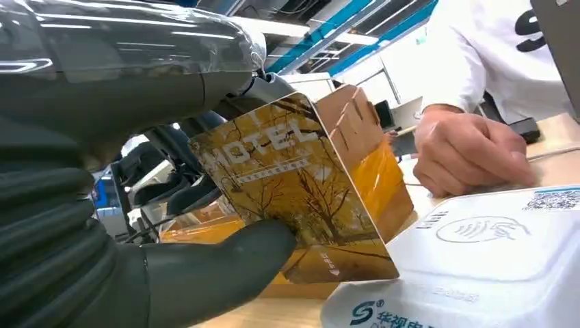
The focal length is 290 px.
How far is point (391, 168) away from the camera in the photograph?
0.286 m

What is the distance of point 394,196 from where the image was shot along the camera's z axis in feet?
0.914

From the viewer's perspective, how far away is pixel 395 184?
284mm

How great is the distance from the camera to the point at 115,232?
1.285 meters

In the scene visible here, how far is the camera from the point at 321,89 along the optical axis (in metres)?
0.640

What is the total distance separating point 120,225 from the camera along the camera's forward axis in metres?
1.296

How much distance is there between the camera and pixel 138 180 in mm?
1020

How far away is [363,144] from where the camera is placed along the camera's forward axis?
0.834 ft

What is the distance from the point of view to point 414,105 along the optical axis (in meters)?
2.862
